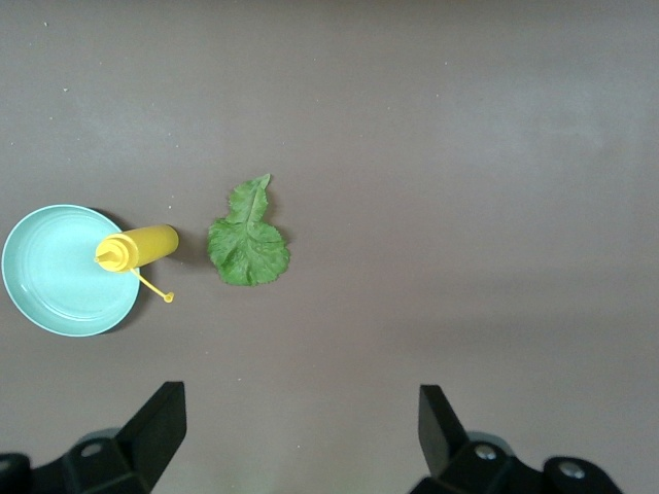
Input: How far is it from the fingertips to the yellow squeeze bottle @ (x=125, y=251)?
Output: It's 37.0 centimeters.
